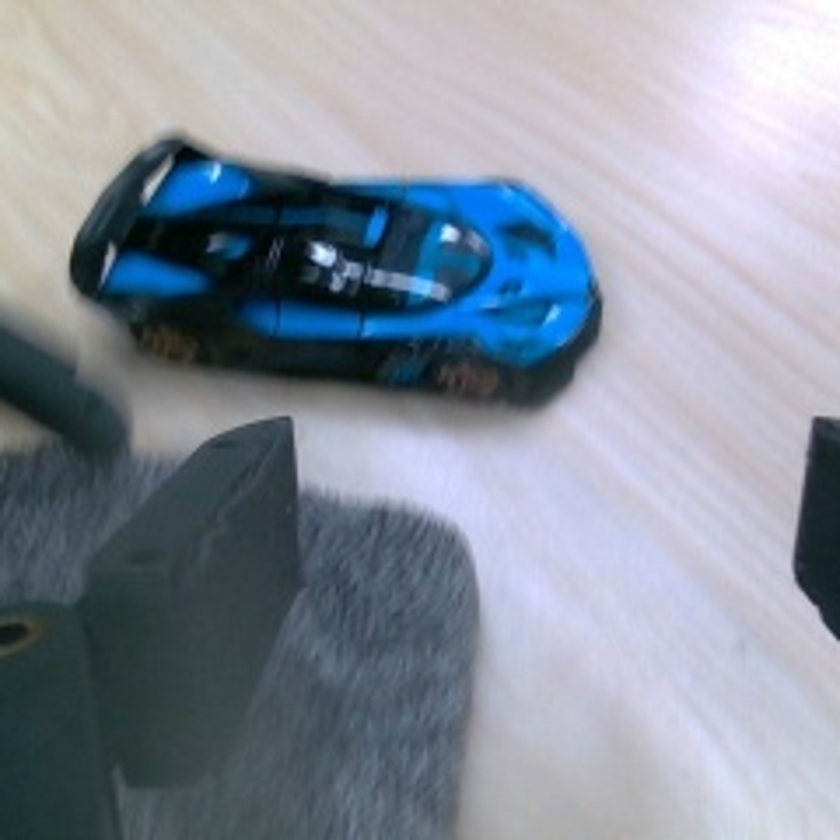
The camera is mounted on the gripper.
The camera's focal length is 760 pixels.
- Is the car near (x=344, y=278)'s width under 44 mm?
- No
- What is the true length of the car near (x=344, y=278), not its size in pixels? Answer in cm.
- That's around 15.2 cm.
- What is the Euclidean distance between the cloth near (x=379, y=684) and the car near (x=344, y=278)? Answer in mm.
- My estimate is 110 mm.
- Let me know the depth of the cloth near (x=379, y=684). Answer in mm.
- The depth is 160 mm.
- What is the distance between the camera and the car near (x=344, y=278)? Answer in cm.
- The depth is 21.2 cm.
